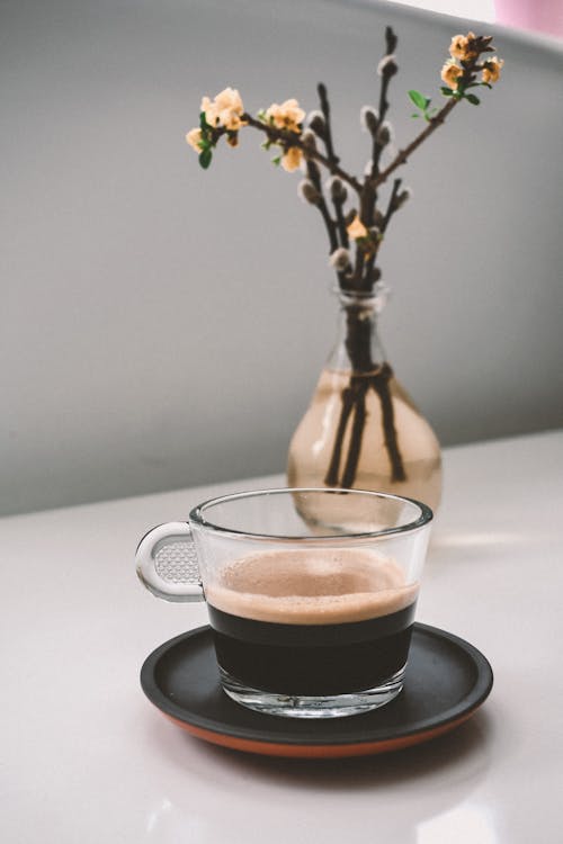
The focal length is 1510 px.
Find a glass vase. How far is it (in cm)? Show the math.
Pixel: (364, 421)
Opposite edges: (346, 293), (373, 488)
Span in pixels = sqrt((373 - 346)^2 + (488 - 293)^2) = 197 px
Actual span ≈ 9.4 cm
Depth = focal length * actual span / span in pixels = 1510 * 9.4 / 197 = 72.1 cm
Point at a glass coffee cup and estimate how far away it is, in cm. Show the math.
Pixel: (298, 594)
Opposite edges: (139, 545), (411, 628)
Span in pixels = sqrt((411 - 139)^2 + (628 - 545)^2) = 284 px
Actual span ≈ 9.5 cm
Depth = focal length * actual span / span in pixels = 1510 * 9.5 / 284 = 50.5 cm
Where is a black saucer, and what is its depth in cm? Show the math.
Pixel: (374, 732)
Opposite edges: (154, 701), (485, 698)
Span in pixels = sqrt((485 - 154)^2 + (701 - 698)^2) = 331 px
Actual span ≈ 10.9 cm
Depth = focal length * actual span / span in pixels = 1510 * 10.9 / 331 = 49.7 cm
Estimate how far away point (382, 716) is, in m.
0.491
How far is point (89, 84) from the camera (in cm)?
86.0
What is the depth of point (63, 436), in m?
0.889
